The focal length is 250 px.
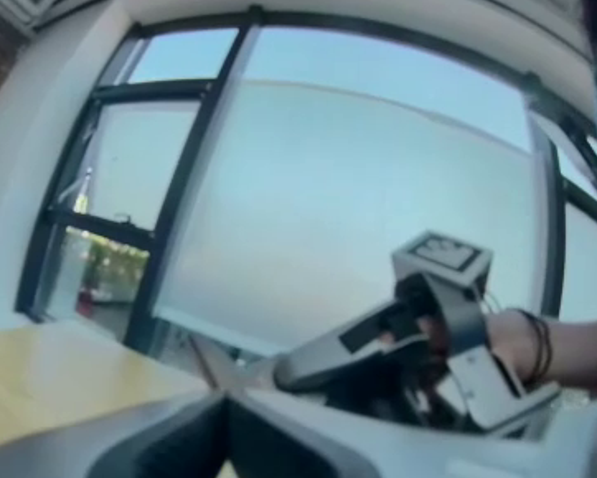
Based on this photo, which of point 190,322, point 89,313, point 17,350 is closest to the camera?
point 17,350

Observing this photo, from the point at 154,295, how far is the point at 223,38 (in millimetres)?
1718

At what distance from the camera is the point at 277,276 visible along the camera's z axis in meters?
1.04

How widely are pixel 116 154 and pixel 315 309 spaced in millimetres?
1473

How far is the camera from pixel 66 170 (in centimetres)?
111.9

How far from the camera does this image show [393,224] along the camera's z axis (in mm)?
1097

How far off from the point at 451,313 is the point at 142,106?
1.79 metres

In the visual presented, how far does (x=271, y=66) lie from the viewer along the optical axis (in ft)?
4.29

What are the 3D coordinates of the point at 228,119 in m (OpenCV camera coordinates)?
(-0.334, -0.632, 1.212)

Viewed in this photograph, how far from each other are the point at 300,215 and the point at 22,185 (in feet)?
5.17

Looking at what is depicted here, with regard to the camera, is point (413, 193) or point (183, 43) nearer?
point (413, 193)

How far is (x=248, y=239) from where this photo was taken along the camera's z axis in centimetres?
107.5

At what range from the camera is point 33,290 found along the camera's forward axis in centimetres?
97.8

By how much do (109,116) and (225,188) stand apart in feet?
3.66

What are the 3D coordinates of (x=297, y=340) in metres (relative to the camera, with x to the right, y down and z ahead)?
(0.010, 0.412, 0.982)

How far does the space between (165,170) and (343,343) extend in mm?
1357

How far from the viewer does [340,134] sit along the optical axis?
1191mm

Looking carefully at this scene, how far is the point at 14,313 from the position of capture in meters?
0.82

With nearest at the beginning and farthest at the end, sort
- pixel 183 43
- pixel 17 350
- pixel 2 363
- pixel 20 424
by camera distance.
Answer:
pixel 20 424 → pixel 2 363 → pixel 17 350 → pixel 183 43

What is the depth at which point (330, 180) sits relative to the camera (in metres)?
1.14

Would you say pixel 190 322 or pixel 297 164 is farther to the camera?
pixel 297 164

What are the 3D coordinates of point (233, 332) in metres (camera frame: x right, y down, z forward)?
(-0.264, 0.397, 0.981)

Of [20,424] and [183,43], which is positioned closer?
[20,424]
